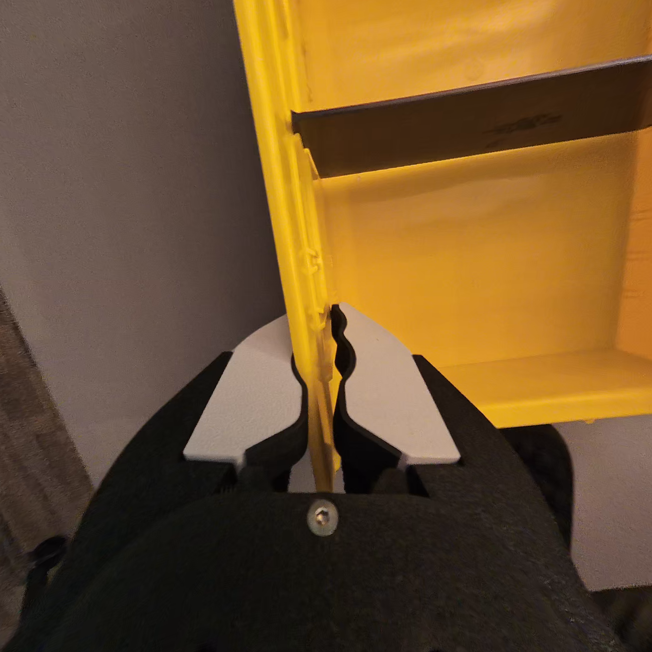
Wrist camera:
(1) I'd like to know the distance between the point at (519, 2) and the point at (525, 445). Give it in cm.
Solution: 26.0 centimetres.
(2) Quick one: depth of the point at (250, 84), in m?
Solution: 0.076 metres.
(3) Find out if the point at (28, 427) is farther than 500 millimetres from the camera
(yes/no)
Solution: Yes.
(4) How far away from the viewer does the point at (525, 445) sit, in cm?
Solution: 18.9 centimetres.
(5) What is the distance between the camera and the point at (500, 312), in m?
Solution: 0.183 metres.
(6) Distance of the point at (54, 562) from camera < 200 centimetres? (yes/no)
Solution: Yes.
